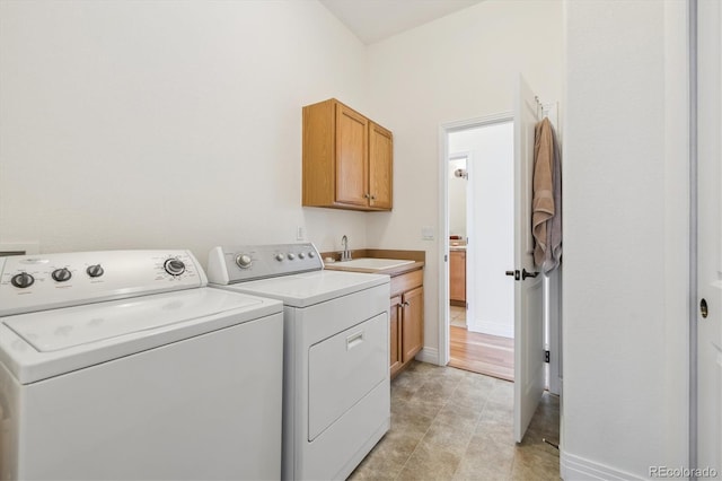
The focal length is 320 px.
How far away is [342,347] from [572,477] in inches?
47.5

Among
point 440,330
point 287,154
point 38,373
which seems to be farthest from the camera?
point 440,330

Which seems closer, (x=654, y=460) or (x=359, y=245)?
(x=654, y=460)

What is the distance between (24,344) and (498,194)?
386cm

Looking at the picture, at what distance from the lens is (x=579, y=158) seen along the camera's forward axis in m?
1.43

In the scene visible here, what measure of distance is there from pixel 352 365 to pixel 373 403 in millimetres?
333

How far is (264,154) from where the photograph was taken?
80.6 inches

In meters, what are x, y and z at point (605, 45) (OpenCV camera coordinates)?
(1.06, -0.84, 1.36)

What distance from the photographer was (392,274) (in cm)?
227

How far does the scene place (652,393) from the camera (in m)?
1.28

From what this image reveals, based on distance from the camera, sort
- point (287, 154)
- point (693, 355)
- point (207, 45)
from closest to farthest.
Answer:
point (693, 355), point (207, 45), point (287, 154)

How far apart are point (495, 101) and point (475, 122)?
8.2 inches

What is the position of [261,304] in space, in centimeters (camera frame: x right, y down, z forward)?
(-35, 23, 111)

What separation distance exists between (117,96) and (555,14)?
9.11 ft

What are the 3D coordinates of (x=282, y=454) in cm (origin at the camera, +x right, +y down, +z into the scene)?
(-31, 83, 123)

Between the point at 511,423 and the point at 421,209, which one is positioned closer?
the point at 511,423

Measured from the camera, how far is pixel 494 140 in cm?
365

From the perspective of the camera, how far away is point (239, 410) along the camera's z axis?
99 centimetres

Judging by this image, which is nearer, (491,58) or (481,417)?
(481,417)

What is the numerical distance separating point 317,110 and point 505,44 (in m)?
1.55

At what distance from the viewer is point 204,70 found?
1.71m

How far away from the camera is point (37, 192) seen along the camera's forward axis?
3.94 ft

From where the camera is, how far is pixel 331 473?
1318 millimetres
